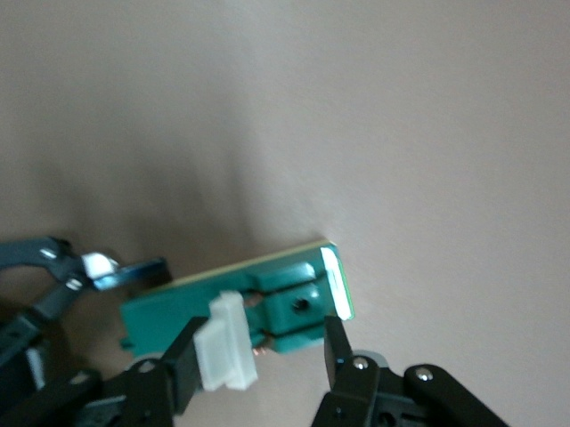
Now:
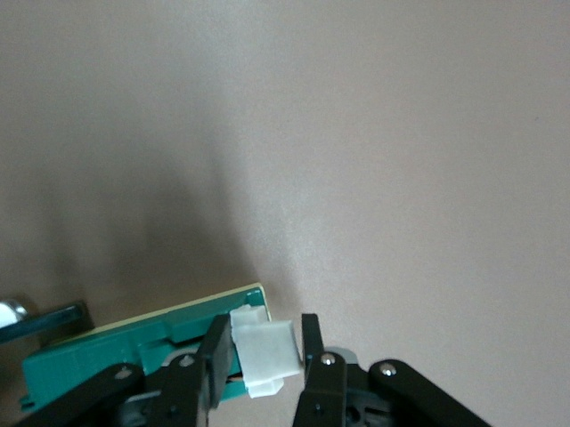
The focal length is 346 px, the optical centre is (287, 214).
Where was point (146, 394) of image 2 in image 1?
on the gripper
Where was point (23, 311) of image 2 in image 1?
[115, 263]
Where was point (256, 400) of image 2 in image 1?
hidden
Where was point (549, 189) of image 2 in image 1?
out of view
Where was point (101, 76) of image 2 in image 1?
[175, 40]
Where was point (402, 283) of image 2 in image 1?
[467, 244]
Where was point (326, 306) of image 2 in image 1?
[392, 265]
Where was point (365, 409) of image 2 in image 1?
on the gripper
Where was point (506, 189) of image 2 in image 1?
out of view
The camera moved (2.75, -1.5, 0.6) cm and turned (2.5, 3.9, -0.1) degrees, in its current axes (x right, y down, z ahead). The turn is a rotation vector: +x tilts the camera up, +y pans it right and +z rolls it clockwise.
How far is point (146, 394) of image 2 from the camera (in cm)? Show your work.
In image 1: it moves with the camera, so can't triangulate
Depth by eye ≈ 10.8 cm
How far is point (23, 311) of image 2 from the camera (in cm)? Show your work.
In image 1: (115, 263)
Lens distortion: small
Corrected for the turn = (115, 263) rotated by (-2.5, -3.9, 0.1) degrees = (83, 280)
Parallax in x = 83 - 23 = 60 px
Pixels from centre = 83 - 287 = -204 px
Depth = (focal length * move right - pixels from centre * move ahead) / parallax = (346 * 2.75 - (-204) * 0.6) / 60 = (951.5 - (-122.4)) / 60 = 1073.9 / 60 = 17.9 cm
